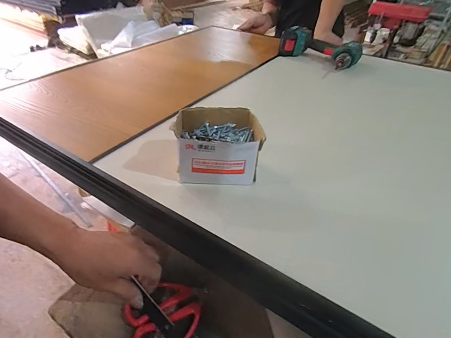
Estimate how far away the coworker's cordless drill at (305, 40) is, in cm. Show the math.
Opposite edges: (280, 38), (360, 58)
Real size ≈ 25.6 cm
Size in pixels = √((360 - 280)² + (58 - 38)²) = 82 px
Focal length ≈ 300 px
Depth = focal length × real size / size in pixels = 300 × 25.6 / 82 = 93.7 cm
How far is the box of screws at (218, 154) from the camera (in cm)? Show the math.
Opposite edges: (169, 129), (263, 129)
Real size ≈ 14.4 cm
Size in pixels = 263 - 169 = 94 px
Depth = focal length × real size / size in pixels = 300 × 14.4 / 94 = 46.0 cm
